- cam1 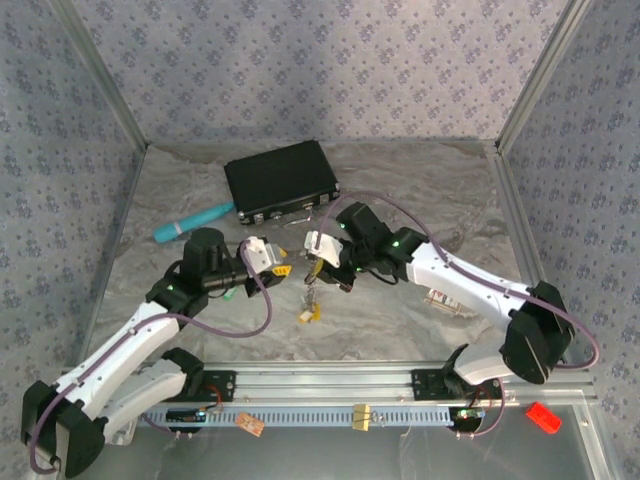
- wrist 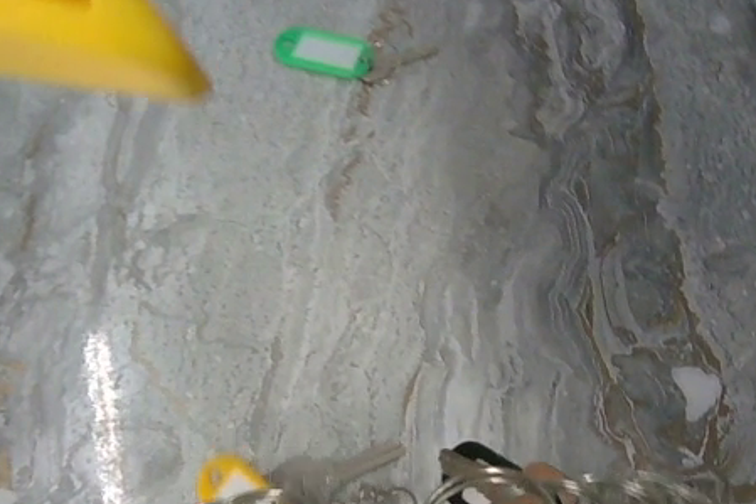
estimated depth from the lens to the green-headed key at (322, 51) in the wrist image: 30.9 cm
